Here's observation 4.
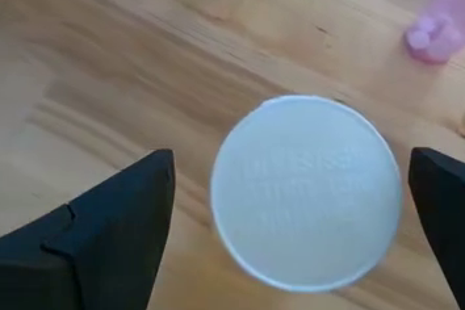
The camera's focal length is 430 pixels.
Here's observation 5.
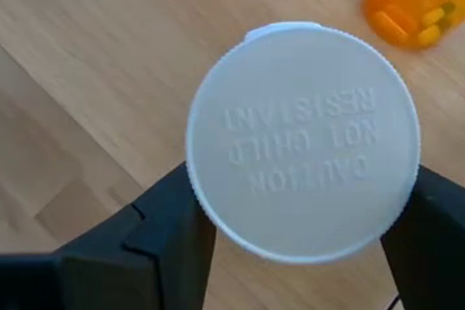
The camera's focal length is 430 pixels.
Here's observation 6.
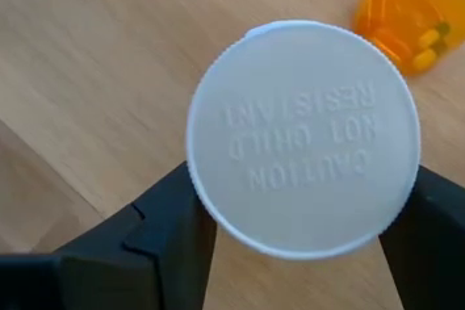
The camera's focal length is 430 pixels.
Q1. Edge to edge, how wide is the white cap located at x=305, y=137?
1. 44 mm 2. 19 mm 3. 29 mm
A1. 1

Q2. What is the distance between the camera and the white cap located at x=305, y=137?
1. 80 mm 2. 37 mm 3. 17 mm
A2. 1

